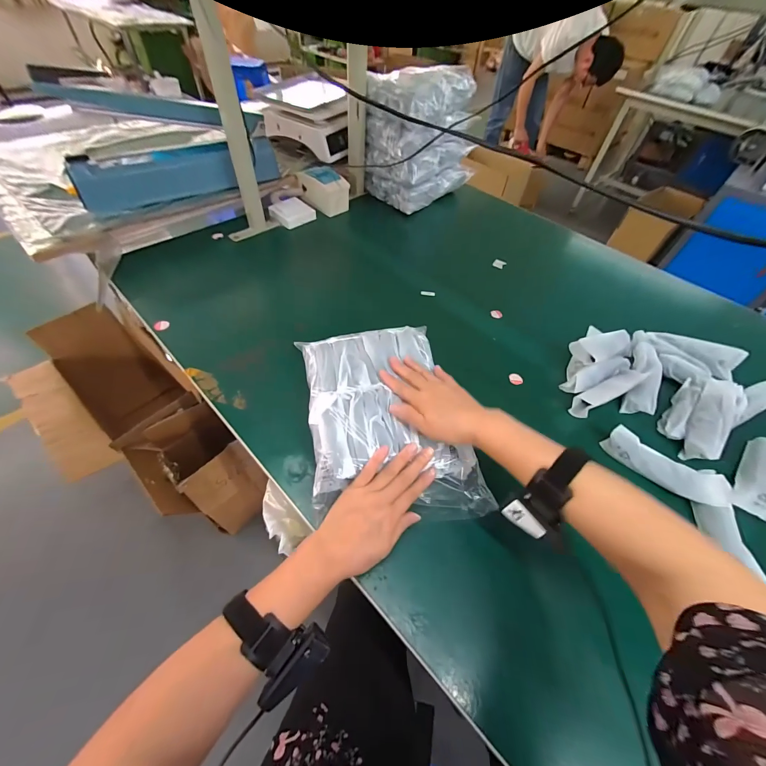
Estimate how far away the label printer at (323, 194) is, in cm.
85.3
